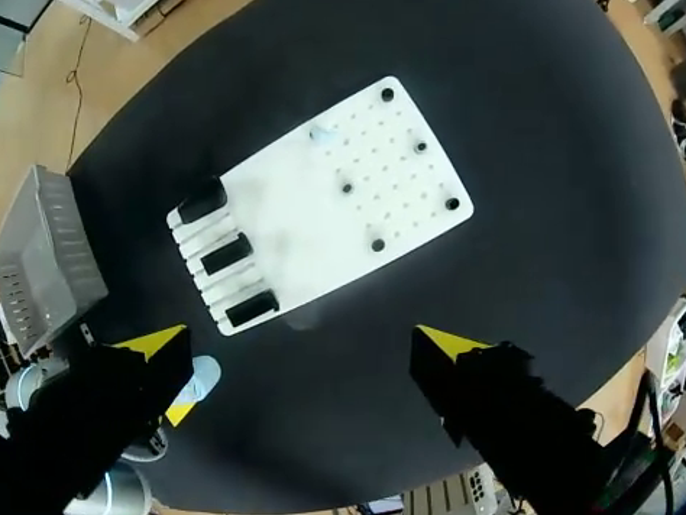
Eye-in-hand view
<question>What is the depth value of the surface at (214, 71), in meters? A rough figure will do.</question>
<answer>Approximately 0.29 meters</answer>
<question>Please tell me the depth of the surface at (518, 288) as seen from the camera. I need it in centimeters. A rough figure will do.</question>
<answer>Approximately 28 centimeters</answer>
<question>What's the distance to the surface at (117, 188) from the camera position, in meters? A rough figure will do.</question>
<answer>Approximately 0.33 meters</answer>
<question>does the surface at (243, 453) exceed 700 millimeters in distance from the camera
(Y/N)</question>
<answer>N</answer>
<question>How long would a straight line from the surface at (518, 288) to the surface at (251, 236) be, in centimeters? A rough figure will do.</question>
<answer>Approximately 29 centimeters</answer>
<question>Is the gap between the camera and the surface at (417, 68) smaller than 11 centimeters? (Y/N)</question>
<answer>N</answer>
